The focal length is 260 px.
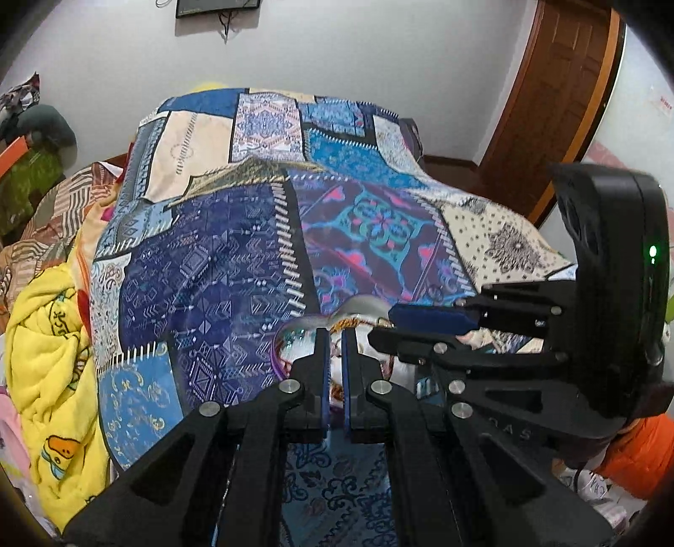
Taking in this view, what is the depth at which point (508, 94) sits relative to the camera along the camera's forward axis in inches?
53.90

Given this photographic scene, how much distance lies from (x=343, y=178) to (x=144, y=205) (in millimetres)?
310

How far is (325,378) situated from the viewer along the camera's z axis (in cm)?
8.5

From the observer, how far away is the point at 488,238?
34.4cm

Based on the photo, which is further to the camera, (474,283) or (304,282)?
(474,283)

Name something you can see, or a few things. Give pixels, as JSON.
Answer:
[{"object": "dark wall-mounted screen", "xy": [217, 6]}]

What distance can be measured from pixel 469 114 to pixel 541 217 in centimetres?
111.9

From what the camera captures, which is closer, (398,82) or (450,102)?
(398,82)

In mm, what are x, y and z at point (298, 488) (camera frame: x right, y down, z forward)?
(-26, 142, 123)

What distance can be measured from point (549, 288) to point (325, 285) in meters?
0.180

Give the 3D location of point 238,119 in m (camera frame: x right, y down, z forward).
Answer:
(-0.247, -0.375, 0.528)

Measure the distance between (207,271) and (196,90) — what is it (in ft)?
4.309

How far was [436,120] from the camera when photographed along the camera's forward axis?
1.559m

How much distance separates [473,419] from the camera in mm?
59

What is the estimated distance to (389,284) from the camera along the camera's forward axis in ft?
0.839

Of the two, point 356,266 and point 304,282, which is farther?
point 356,266

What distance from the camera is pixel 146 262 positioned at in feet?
0.730

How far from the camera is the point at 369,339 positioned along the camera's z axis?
0.153 meters
